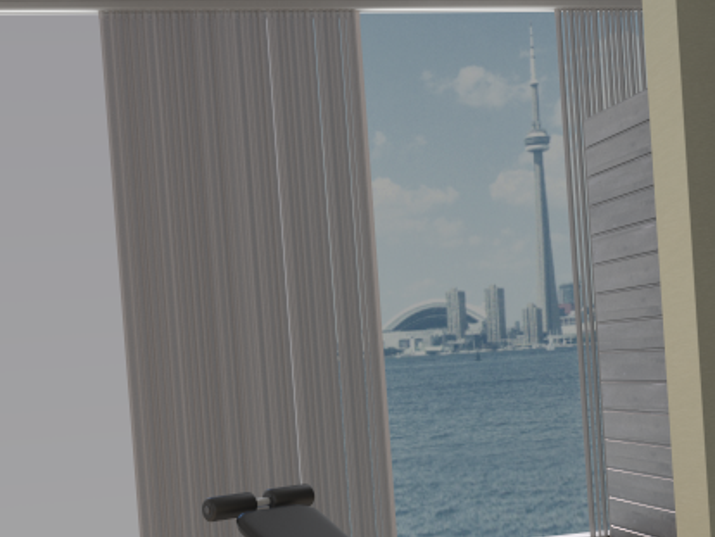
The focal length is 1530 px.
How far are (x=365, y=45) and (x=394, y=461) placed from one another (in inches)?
401

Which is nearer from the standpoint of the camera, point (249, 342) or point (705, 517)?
point (705, 517)

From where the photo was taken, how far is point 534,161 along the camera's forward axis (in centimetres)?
3664

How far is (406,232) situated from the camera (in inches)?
1483

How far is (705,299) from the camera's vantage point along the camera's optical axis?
3279mm

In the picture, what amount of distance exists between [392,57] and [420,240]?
14.7 ft

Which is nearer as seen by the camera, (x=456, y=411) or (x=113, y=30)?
(x=113, y=30)

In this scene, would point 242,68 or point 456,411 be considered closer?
point 242,68

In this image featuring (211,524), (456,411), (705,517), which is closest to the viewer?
(705,517)

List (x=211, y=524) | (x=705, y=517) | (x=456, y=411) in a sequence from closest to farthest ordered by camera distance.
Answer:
(x=705, y=517), (x=211, y=524), (x=456, y=411)

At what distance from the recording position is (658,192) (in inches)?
136

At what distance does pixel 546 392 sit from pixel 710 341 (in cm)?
3341

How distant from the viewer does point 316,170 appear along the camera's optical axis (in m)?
6.90

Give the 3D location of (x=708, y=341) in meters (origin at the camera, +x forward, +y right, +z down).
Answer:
(3.27, 0.76, 0.16)

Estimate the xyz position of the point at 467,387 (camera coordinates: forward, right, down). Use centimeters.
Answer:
(3701, 265, 288)

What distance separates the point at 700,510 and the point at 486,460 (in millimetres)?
33835

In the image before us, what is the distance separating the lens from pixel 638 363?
6.12 metres

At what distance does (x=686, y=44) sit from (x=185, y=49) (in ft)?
12.7

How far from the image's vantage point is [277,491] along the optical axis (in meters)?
5.36

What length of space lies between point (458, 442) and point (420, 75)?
8.96 metres

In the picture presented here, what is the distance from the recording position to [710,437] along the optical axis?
3260 millimetres

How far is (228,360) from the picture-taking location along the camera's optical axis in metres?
6.81

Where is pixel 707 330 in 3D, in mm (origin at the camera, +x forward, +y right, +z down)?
(3276, 759, 133)
